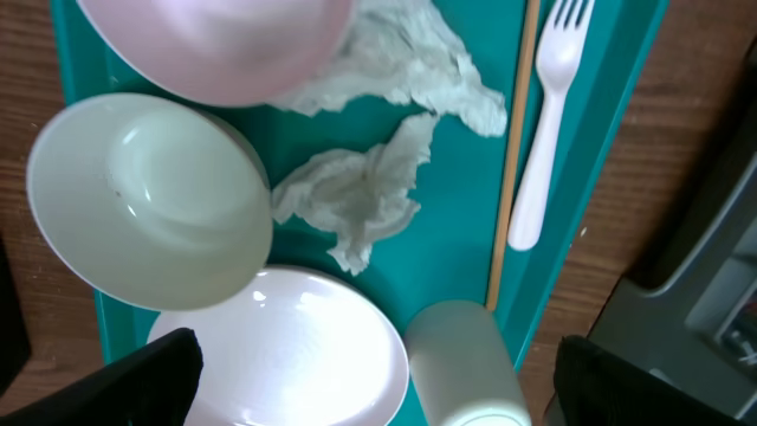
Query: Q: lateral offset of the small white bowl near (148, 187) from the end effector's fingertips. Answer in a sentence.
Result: Seen from the wrist camera, the small white bowl near (148, 187) is offset from the fingertips by 141 mm left.
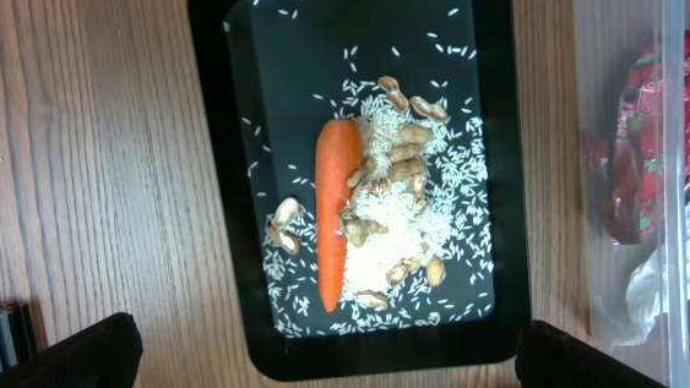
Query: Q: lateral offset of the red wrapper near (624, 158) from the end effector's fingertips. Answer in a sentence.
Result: Seen from the wrist camera, the red wrapper near (624, 158) is offset from the fingertips by 181 mm right.
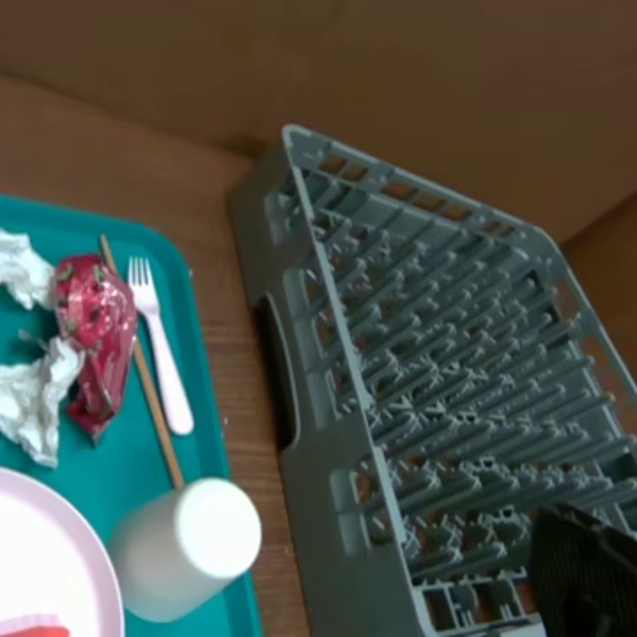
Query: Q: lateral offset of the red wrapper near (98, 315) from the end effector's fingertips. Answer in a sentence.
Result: Seen from the wrist camera, the red wrapper near (98, 315) is offset from the fingertips by 110 mm left.
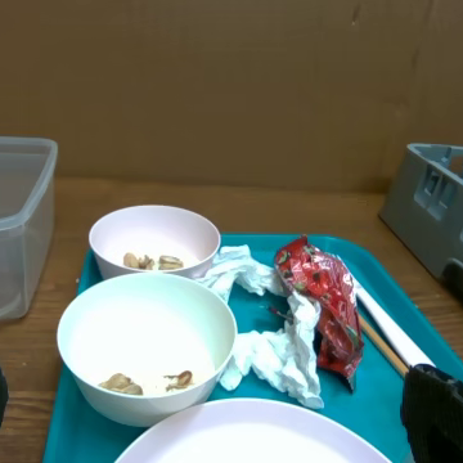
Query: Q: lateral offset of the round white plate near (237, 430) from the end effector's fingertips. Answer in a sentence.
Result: Seen from the wrist camera, the round white plate near (237, 430) is offset from the fingertips by 20 mm right.
